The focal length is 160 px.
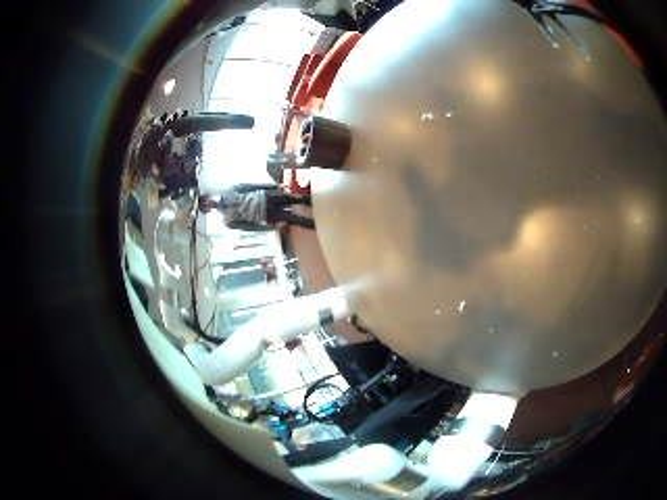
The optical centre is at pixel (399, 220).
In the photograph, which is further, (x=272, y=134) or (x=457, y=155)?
(x=272, y=134)

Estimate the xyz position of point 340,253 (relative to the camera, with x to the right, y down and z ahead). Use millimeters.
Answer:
(-152, 84, 378)

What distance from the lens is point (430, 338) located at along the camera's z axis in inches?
8.19

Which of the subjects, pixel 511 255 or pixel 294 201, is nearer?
pixel 511 255

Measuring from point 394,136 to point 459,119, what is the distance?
106mm

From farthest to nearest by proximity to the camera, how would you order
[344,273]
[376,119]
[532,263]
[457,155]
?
[344,273], [376,119], [457,155], [532,263]

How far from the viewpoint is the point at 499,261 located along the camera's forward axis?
0.471 ft

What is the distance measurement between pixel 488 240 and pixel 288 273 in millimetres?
5362

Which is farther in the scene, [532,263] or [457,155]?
[457,155]

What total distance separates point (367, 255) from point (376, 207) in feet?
0.319

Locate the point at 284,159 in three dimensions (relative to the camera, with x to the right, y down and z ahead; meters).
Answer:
(-0.250, -0.131, 0.274)

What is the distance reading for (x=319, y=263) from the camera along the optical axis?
101.91 inches

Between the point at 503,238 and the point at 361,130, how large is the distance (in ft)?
1.017

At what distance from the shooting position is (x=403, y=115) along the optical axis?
8.43 inches

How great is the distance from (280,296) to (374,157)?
526.7cm

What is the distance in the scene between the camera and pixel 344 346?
1.284 feet

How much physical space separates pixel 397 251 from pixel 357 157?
0.203 m

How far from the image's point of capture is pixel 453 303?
0.594 ft

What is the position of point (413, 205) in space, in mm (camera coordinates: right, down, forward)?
(18, -21, 215)

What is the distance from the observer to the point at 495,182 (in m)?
0.142

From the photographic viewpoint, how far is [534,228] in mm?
119

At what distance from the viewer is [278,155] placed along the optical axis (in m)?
0.259

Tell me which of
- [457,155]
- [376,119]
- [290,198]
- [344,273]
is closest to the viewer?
[457,155]
